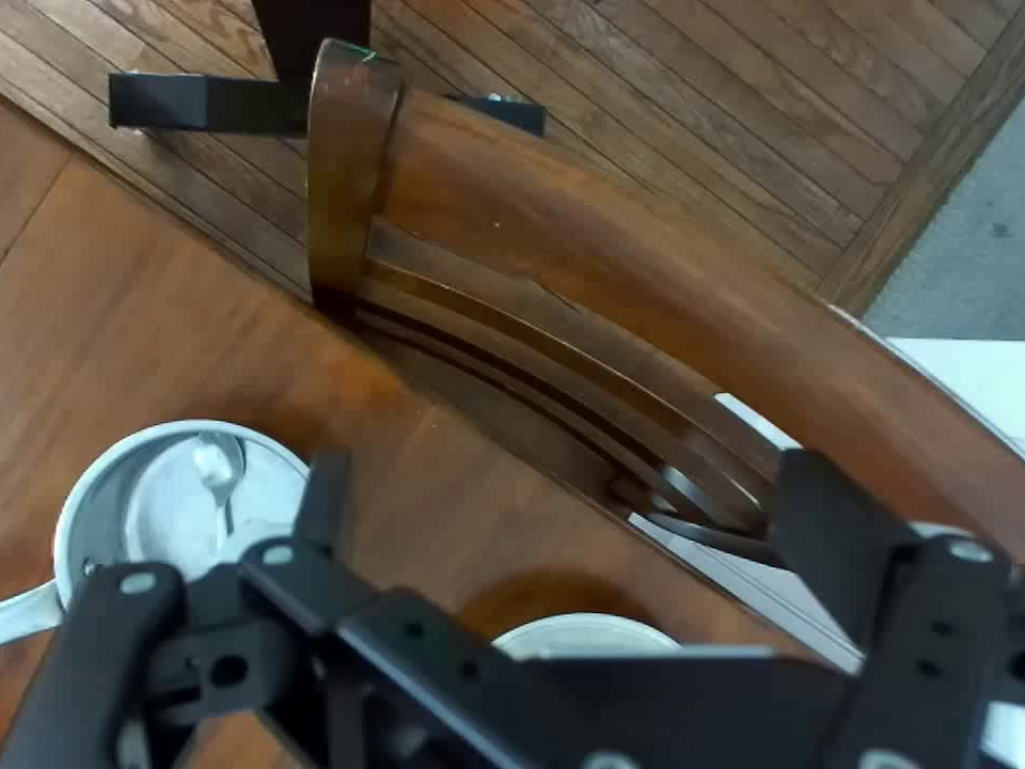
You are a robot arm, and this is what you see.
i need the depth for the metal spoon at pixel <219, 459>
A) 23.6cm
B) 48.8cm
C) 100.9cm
B

